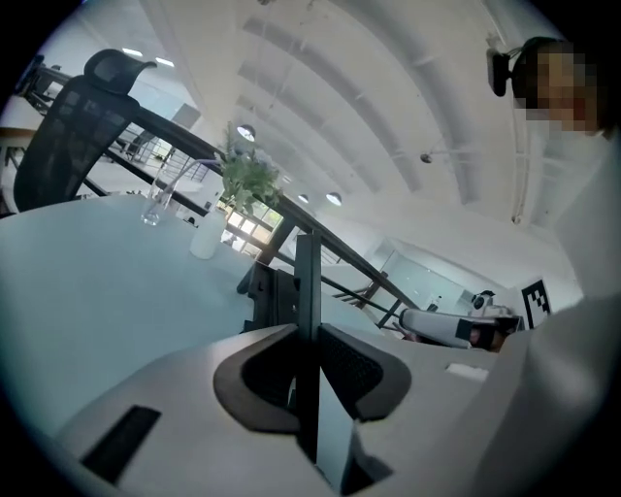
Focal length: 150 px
Q1. Pick the nearer of pixel (268, 167) and pixel (399, 193).
A1. pixel (268, 167)

Q2. Give me the depth of pixel (364, 116). Roughly is fine.
A2. approx. 8 feet

Q3. Which of pixel (292, 182) and pixel (289, 288) is at the front, depth-wise?
A3. pixel (289, 288)

Q4. Of pixel (197, 131) and pixel (253, 200), is the latter farther from the camera? (yes/no)
A4. no

Q5. Tell me how far it is between pixel (364, 116) and pixel (292, 182). Roughly is fine.
A5. approx. 13 feet

